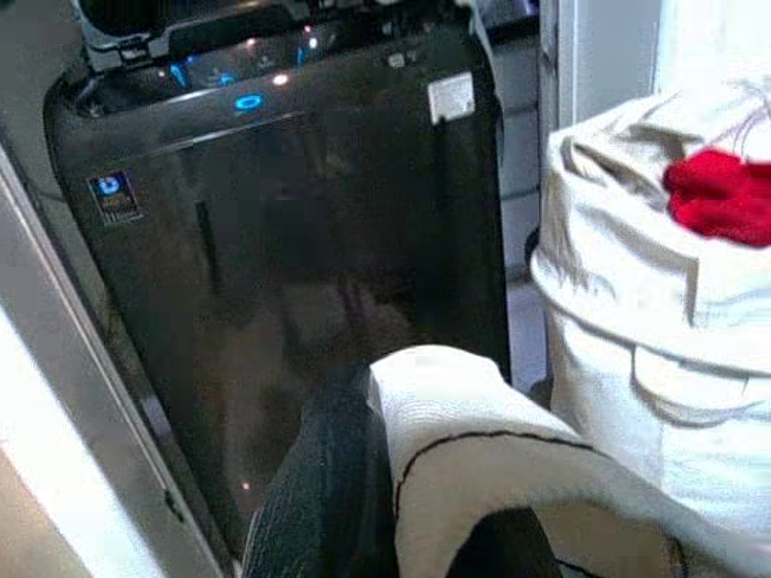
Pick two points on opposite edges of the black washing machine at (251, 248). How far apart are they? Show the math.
Real size ≈ 51.7 cm
Endpoints: (118, 310), (495, 136)
Size in the image = sqrt((495 - 118)^2 + (310 - 136)^2) = 415 px
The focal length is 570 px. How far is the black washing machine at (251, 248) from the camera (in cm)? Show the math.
Distance = focal length * real size / size in the image = 570 * 51.7 / 415 = 71.0 cm
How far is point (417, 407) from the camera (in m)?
0.08
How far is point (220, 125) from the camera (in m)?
0.62
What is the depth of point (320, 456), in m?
0.07
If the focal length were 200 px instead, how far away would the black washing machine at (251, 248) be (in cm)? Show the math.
Distance = focal length * real size / size in the image = 200 * 51.7 / 415 = 24.9 cm
